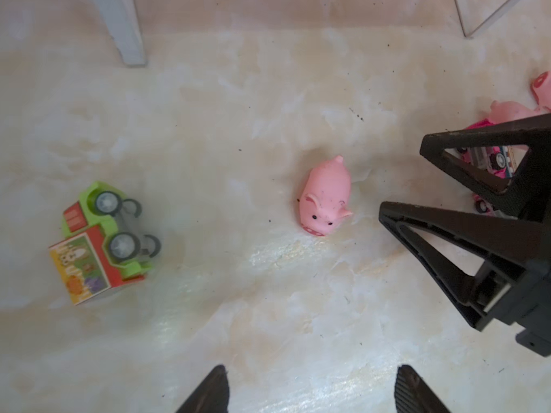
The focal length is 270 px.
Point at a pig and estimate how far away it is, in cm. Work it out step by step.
Location: (325, 198)
Edges: (300, 195), (349, 195)
Span in pixels = 349 - 300 = 49 px
True span: about 3.2 cm
Depth = focal length * true span / span in pixels = 270 * 3.2 / 49 = 17.6 cm
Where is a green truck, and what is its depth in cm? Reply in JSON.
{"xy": [101, 243], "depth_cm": 13.2}
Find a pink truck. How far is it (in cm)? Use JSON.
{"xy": [490, 161], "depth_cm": 21.8}
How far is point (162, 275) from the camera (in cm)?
16.2
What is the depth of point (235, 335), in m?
0.17
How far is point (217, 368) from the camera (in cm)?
9.2
